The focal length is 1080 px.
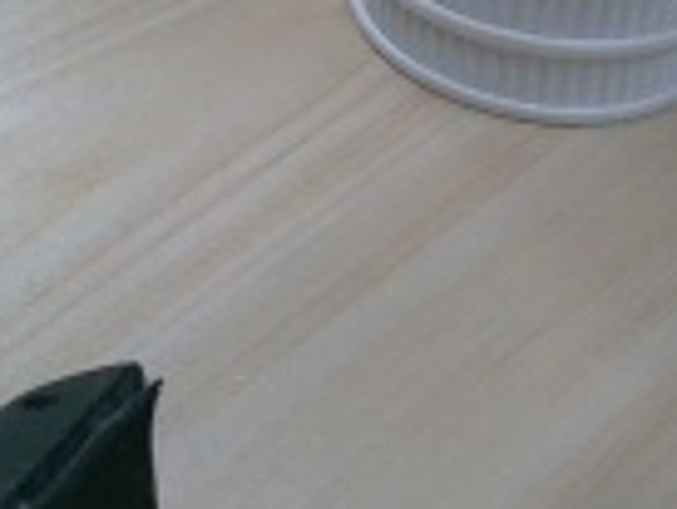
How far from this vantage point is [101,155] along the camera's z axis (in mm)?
192

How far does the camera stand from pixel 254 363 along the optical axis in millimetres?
163

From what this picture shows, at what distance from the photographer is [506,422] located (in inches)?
6.17

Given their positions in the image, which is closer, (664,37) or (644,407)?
(644,407)

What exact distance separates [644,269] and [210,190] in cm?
7.5

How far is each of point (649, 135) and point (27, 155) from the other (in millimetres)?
113

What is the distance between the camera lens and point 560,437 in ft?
0.51

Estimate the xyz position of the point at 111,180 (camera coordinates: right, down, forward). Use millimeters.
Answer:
(-38, -12, 189)

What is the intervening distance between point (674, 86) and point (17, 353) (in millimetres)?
129

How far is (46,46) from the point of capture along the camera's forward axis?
212 millimetres

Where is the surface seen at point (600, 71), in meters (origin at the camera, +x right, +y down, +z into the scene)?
(0.048, -0.033, 0.196)

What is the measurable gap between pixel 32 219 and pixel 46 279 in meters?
0.01

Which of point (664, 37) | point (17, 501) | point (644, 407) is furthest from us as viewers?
point (664, 37)

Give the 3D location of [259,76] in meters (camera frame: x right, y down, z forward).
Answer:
(-0.014, -0.033, 0.209)

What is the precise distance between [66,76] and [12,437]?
135 mm

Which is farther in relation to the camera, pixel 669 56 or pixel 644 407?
pixel 669 56

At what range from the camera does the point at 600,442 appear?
0.508ft

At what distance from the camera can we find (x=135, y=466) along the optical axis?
3.57 inches

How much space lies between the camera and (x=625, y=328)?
17.0 cm

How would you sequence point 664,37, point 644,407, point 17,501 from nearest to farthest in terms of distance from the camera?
1. point 17,501
2. point 644,407
3. point 664,37

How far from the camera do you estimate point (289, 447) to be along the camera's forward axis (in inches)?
6.03

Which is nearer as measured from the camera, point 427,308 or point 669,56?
point 427,308
